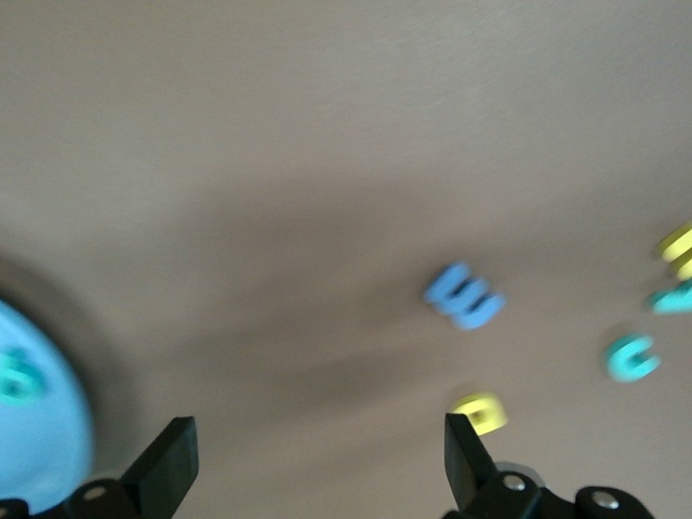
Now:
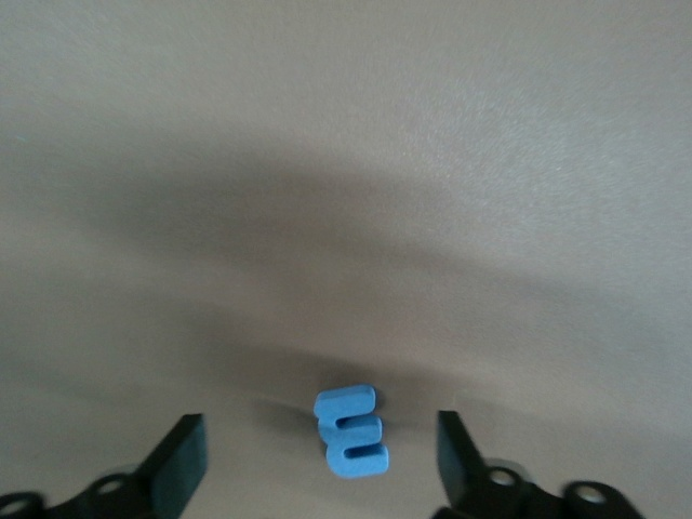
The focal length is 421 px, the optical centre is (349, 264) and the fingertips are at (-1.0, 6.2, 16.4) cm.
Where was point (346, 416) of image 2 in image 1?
[452, 289]
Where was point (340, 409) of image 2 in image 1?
[447, 287]
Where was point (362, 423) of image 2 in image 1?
[468, 285]
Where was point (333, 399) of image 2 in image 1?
[439, 284]
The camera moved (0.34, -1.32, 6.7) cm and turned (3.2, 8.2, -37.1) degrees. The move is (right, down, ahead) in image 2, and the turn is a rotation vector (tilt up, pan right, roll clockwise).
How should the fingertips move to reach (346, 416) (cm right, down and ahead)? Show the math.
In image 1: (452, 289)
Lens distortion: small
With the camera's turn undone = (452, 289) rotated by (-3.2, -8.2, 37.1) degrees = (352, 348)
Disparity in y = 348 - 416 = -68 px
Pixels from centre = 348 - 264 = 84 px
Depth = (focal length × move down - pixels from centre × move ahead) / disparity = (421 × (-1.32) - 84 × 6.7) / (-68) = (-555.72 - 562.8) / (-68) = -1118.52 / (-68) = 16.4 cm
Right of the camera = (x - centre x) × depth / focal length = (346 - 349) × 16.4 / 421 = -0.1 cm
Down from the camera = (y - centre y) × depth / focal length = (416 - 264) × 16.4 / 421 = 5.9 cm
Offset = (right, down, depth) - fingertips = (-0.1, 5.9, 16.4) - (-1.0, 6.2, 16.4) = (0.9, -0.3, 0.0) cm
If I closed now, would that point be between the fingertips? yes
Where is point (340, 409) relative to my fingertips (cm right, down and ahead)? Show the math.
In image 1: (447, 287)
Lens distortion: small
With the camera's turn undone = (447, 287) rotated by (-3.2, -8.2, 37.1) degrees = (349, 344)
Disparity in y = 344 - 409 = -65 px
Pixels from centre = 344 - 264 = 80 px
Depth = (focal length × move down - pixels from centre × move ahead) / disparity = (421 × (-1.32) - 80 × 6.7) / (-65) = (-555.72 - 536) / (-65) = -1091.72 / (-65) = 16.8 cm
Right of the camera = (x - centre x) × depth / focal length = (340 - 349) × 16.8 / 421 = -0.4 cm
Down from the camera = (y - centre y) × depth / focal length = (409 - 264) × 16.8 / 421 = 5.8 cm
Offset = (right, down, depth) - fingertips = (-0.4, 5.8, 16.8) - (-1.0, 6.2, 16.4) = (0.6, -0.4, 0.4) cm
If I closed now, would that point be between the fingertips? yes
